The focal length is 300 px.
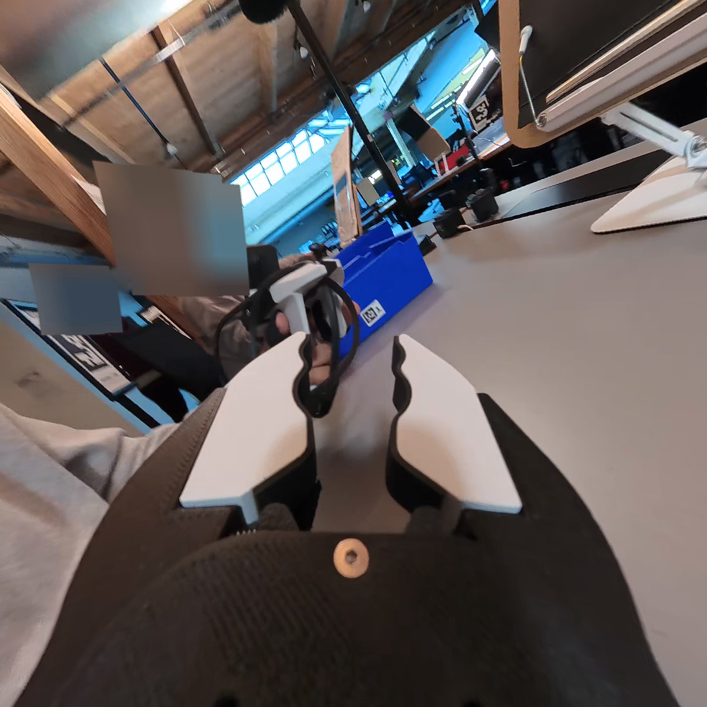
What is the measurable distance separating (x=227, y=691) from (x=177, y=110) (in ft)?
19.04

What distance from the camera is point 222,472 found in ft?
0.22

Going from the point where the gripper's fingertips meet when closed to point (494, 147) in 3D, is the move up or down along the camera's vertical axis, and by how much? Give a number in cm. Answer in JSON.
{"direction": "up", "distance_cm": 135.7}

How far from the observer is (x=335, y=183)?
1467 millimetres

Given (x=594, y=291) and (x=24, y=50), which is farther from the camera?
(x=24, y=50)

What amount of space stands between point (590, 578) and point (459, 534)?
0.075ft

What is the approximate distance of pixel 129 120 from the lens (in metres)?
3.70

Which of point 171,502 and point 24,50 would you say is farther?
point 24,50

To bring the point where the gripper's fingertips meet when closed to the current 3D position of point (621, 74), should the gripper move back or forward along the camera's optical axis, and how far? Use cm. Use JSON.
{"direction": "forward", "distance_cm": 8.2}

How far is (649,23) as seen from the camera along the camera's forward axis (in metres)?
0.21

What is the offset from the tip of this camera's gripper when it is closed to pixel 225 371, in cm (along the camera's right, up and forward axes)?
(-14.6, -2.7, 19.4)

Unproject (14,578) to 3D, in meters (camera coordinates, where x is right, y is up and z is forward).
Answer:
(-0.251, -0.166, 0.220)

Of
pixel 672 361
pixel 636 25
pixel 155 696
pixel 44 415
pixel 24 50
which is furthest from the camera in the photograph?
pixel 44 415

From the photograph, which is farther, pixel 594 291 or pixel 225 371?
pixel 225 371

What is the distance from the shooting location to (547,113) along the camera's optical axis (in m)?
0.29

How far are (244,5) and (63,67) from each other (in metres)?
1.13

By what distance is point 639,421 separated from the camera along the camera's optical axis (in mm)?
165

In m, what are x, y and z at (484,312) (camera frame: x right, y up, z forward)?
(0.159, 0.049, 0.360)

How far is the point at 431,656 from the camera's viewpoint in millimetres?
41

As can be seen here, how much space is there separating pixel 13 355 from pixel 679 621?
478.6cm

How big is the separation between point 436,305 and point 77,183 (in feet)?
6.84

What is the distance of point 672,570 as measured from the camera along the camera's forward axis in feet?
0.38

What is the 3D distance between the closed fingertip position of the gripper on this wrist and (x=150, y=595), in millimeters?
114

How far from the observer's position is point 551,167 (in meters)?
2.08

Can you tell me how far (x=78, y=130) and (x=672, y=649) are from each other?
15.376 feet

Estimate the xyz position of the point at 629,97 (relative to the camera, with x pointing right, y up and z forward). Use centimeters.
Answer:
(22.8, 21.1, 24.5)

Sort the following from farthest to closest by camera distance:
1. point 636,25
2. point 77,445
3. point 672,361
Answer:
point 77,445 → point 636,25 → point 672,361
